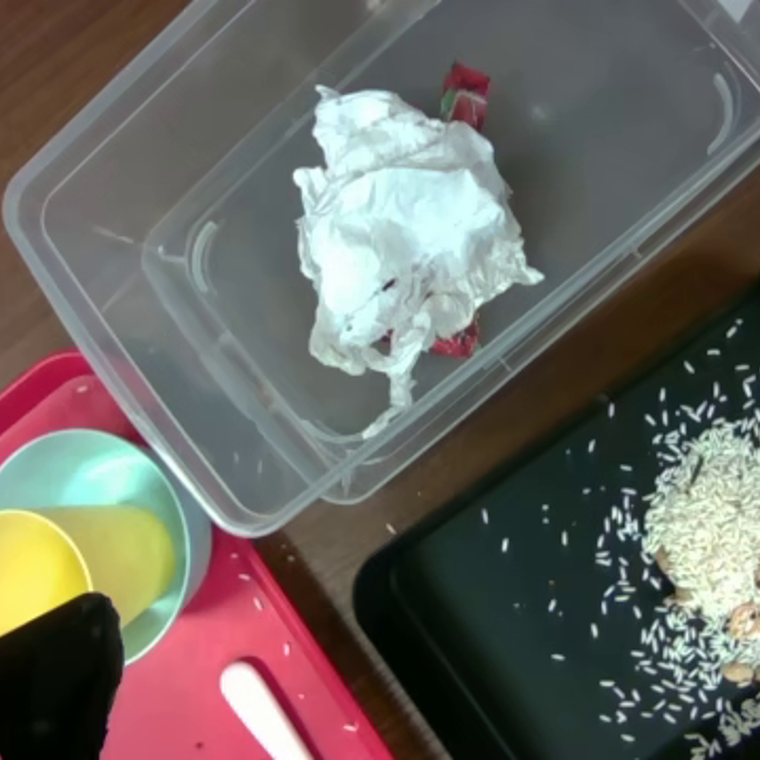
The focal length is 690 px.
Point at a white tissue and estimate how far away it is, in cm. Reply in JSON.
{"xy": [408, 224], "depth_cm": 31.2}
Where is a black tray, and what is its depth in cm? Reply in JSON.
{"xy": [465, 632], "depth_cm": 34.9}
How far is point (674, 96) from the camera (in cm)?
34.1
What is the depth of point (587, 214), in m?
0.346
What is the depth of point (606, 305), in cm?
34.6
